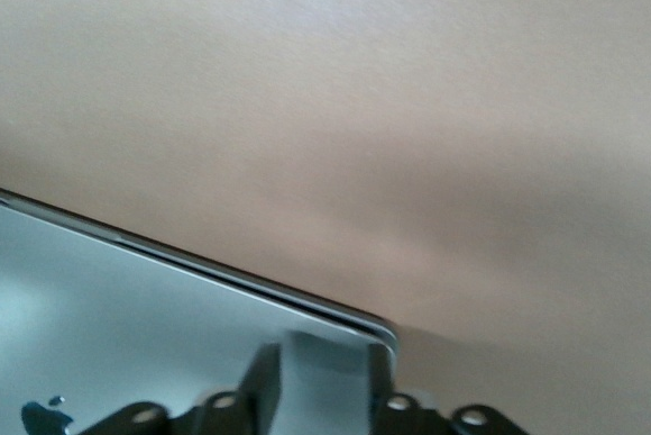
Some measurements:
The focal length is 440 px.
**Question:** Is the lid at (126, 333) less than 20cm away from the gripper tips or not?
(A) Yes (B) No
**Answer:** (A) Yes

